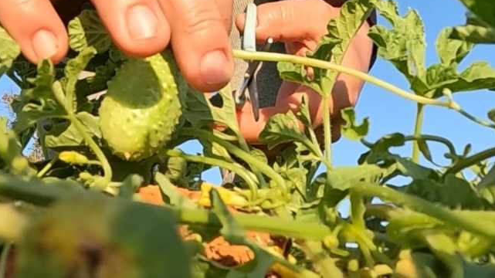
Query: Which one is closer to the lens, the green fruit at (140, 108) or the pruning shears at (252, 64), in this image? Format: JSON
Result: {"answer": "green fruit"}
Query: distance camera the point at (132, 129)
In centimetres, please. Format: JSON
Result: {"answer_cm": 45.5}
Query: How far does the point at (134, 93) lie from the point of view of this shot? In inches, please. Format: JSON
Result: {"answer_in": 18.4}
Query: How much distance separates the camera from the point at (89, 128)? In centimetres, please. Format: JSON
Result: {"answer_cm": 48.6}
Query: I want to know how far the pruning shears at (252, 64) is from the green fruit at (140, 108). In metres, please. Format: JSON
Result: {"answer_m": 0.185}
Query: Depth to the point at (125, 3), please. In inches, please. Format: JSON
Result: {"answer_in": 17.7}
